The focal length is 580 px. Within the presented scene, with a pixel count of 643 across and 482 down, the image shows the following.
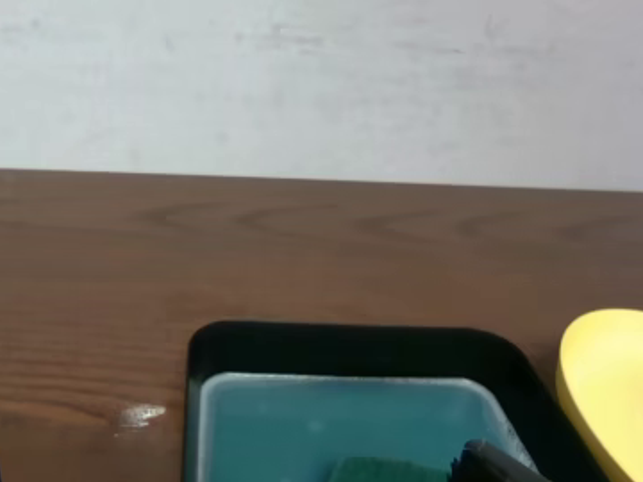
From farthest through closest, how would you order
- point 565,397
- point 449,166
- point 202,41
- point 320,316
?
point 449,166, point 202,41, point 320,316, point 565,397

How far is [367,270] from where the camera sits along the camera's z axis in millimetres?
476

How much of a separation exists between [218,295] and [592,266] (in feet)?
1.071

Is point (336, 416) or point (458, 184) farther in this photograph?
point (458, 184)

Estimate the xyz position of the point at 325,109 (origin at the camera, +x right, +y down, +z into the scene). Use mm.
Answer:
(2, -130, 589)

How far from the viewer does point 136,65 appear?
0.531 metres

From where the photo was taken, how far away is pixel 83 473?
0.864ft

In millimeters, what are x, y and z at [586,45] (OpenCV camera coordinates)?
(251, -188, 612)

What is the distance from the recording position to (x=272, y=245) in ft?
1.609

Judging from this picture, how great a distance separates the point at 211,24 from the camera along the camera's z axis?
52.8 centimetres

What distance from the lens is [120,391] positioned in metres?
0.315

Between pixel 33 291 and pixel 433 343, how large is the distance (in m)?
0.271

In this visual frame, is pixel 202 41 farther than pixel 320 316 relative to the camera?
Yes

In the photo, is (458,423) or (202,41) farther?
(202,41)

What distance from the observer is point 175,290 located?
414 mm

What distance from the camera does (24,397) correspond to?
0.299 m

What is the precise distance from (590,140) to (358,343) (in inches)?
17.57

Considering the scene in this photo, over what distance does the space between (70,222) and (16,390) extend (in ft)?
0.675

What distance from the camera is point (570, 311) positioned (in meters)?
0.466

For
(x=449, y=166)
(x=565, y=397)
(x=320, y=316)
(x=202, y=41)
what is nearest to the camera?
(x=565, y=397)

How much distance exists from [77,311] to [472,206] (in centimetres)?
40.6

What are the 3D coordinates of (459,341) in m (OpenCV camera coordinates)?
(0.078, 0.059, 0.350)

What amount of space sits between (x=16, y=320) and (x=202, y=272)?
0.459 feet
